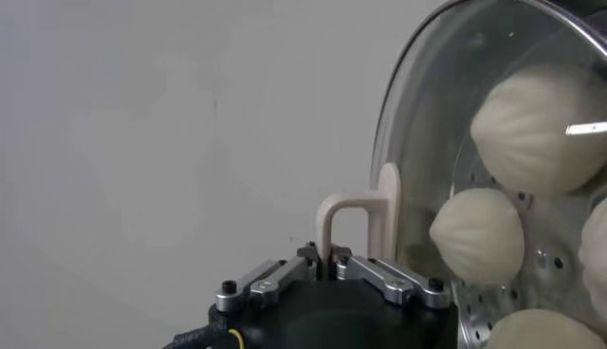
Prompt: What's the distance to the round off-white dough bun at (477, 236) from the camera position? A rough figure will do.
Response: 22 cm.

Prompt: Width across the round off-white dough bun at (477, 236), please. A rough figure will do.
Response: 6 cm.

